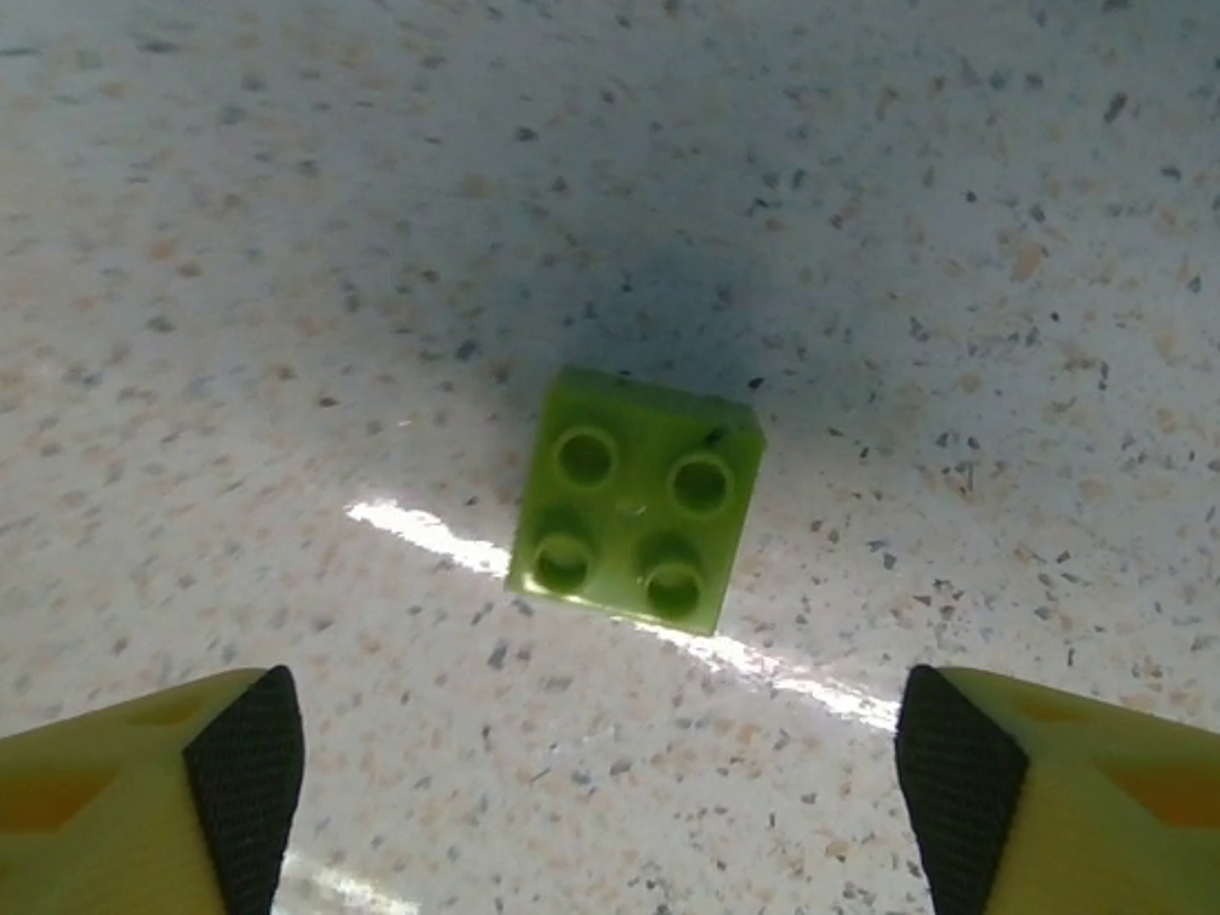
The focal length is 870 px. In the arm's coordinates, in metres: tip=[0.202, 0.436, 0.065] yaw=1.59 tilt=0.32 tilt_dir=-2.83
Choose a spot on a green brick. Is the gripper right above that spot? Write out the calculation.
Green brick: at (644, 468)
Spot straight below the gripper: (619, 596)
Error right in the picture ≈ 0.003 m
Error up in the picture ≈ 0.018 m
Picture right, in the arm's axes = (cos(yaw), sin(yaw)) = (cos(1.59), sin(1.59)) = (-0.019, 1.000)
Picture up, in the arm's axes = (-sin(yaw), cos(yaw)) = (-1.000, -0.019)
Move = error right × picture right + error up × picture up = 0.003 × (-0.019, 1.000) + 0.018 × (-1.000, -0.019) = (-0.018, 0.003) m
Goal = tip + move = (0.202, 0.436) + (-0.018, 0.003) = (0.184, 0.439) m
Distance to move = √((-0.018)² + 0.003²) = 0.018 m
Lined up (within 0.02 m)? 0.018 < 0.02, so yes
